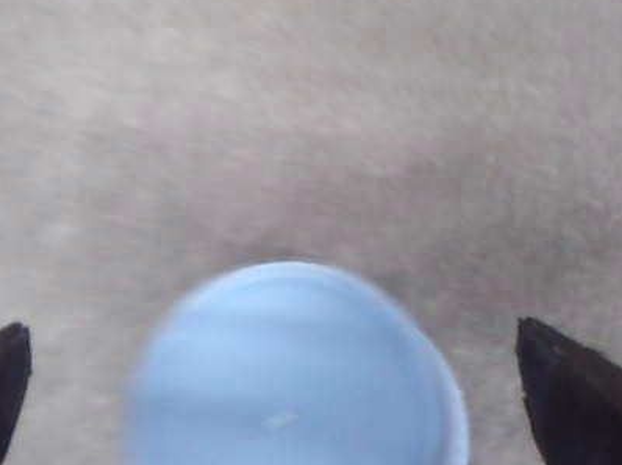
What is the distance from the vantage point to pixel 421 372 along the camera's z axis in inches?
4.91

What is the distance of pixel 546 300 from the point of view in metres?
0.233

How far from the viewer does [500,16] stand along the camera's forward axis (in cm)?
26.2

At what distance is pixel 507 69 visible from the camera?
0.256 metres

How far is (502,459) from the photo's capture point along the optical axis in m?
0.221

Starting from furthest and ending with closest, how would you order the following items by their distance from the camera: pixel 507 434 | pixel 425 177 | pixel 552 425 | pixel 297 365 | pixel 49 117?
pixel 49 117
pixel 425 177
pixel 507 434
pixel 297 365
pixel 552 425

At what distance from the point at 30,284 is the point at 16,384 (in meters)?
0.155

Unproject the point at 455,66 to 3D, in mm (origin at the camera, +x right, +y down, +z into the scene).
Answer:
(53, -61, 258)

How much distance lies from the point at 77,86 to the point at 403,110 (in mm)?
127

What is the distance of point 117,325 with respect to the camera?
24.3 centimetres

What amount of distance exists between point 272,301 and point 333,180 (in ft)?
0.407

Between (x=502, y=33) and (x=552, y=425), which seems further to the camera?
(x=502, y=33)

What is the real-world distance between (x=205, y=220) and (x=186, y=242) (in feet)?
0.033

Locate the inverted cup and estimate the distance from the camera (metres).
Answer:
(296, 406), 0.125 metres

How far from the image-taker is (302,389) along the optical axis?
126 millimetres

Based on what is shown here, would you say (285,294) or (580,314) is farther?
(580,314)

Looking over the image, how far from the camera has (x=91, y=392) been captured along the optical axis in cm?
23.7

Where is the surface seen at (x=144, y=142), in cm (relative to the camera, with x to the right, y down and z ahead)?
(-6.3, -3.4, 26.1)
